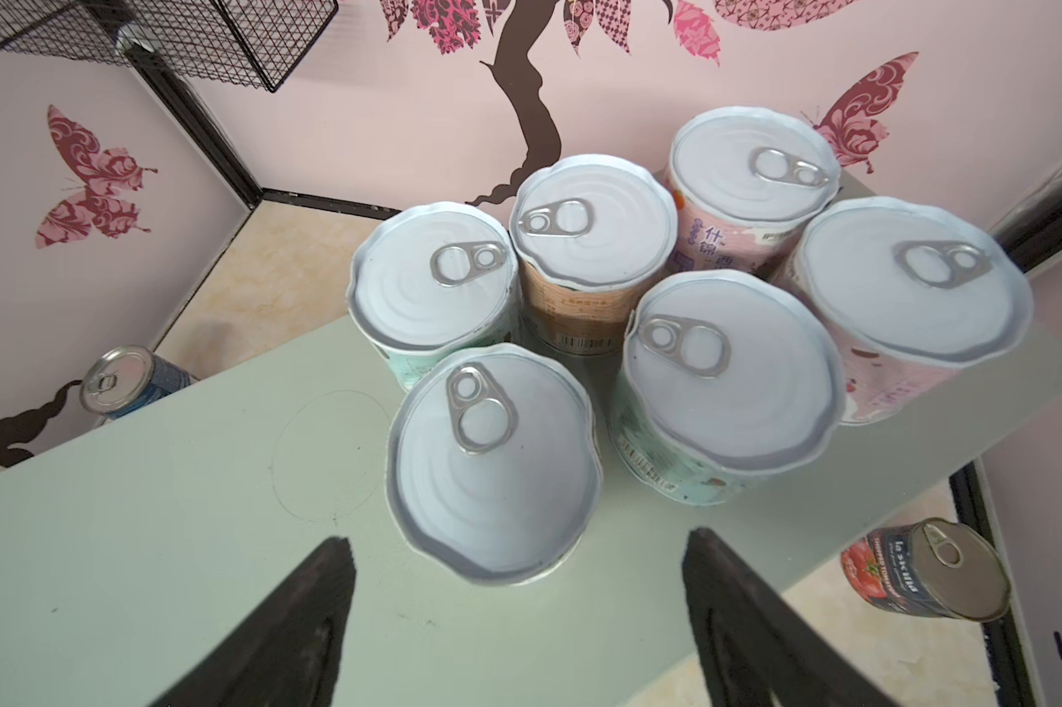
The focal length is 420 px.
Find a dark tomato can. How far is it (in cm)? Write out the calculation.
Position in the image: (926, 568)
Edge pixels: (921, 616), (931, 519)
Span in the image = sqrt((931 - 921)^2 + (616 - 519)^2) = 98 px
Real span ≈ 8.3 cm
Distance from the camera = focal length * real span / span in the image = 420 * 8.3 / 98 = 35.6 cm
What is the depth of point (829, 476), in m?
0.19
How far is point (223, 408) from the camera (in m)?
0.23
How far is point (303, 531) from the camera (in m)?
0.19
